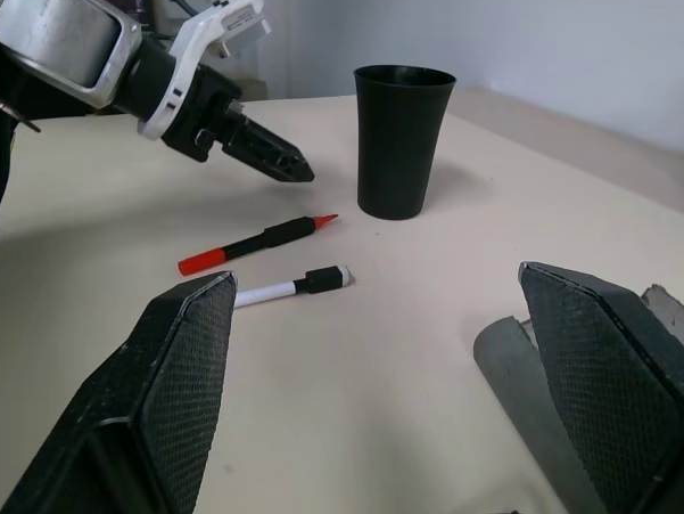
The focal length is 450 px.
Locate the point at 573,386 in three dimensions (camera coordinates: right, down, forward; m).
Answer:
(0.041, 0.023, 0.080)

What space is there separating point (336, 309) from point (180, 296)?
0.710ft

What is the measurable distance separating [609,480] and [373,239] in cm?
30.2

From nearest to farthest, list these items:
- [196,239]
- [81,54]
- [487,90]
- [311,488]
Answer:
[311,488]
[81,54]
[196,239]
[487,90]

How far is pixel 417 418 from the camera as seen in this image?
22.1 cm

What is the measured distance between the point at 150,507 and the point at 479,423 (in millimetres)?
190

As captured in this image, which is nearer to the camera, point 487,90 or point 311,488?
point 311,488

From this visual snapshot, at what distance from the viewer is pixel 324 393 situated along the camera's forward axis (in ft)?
0.758

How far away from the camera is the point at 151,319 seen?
0.233ft

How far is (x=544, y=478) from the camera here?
0.198 m

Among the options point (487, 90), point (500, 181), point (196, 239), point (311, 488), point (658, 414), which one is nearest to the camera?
point (658, 414)

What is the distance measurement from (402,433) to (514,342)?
0.072 m

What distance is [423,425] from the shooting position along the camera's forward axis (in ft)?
0.713

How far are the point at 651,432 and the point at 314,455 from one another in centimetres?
16.2

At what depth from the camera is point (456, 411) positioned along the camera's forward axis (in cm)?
22.6

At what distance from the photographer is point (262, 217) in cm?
39.1

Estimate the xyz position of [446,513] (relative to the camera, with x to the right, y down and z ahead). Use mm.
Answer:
(42, 104, 181)

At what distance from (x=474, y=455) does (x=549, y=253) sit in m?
0.209

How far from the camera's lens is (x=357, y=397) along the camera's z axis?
0.755 ft

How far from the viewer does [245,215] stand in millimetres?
391

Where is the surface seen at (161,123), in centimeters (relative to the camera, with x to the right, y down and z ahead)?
(-11.7, -8.6, 28.8)

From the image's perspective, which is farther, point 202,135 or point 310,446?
point 202,135

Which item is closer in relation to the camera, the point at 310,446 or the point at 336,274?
the point at 310,446
